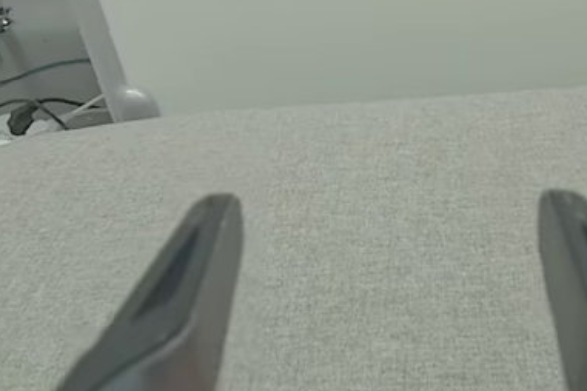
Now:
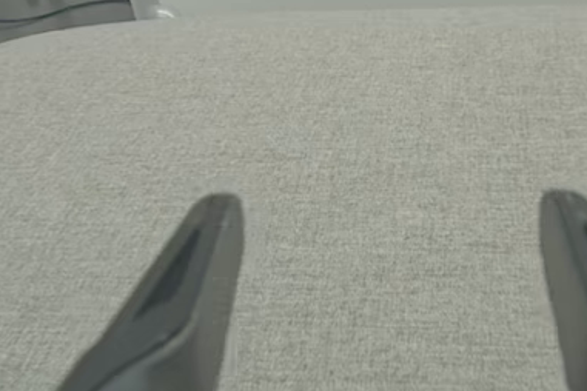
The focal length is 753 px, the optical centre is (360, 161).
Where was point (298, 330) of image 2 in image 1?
out of view
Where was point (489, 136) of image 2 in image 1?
[454, 256]
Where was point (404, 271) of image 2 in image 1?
out of view
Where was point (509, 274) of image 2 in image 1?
out of view
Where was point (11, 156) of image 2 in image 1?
out of view
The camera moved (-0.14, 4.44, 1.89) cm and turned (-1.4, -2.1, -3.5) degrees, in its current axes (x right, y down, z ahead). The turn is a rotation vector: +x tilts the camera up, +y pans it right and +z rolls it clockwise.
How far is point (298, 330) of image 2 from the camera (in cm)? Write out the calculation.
Same point in image 1: out of view, so can't triangulate
Depth by eye ≈ 22.8 cm
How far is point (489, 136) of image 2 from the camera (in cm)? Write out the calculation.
Same point in image 1: (454, 256)
Lens distortion: small
Corrected for the turn = (454, 256) rotated by (1.4, 2.1, 3.5) degrees = (476, 244)
Disparity in y = 244 - 136 = 108 px
Pixels from centre = 244 - 161 = 83 px
Depth = (focal length * move down - pixels from centre * move ahead) / disparity = (753 * 4.44 - 83 * 1.89) / 108 = (3343.32 - 156.87) / 108 = 3186.45 / 108 = 29.5 cm
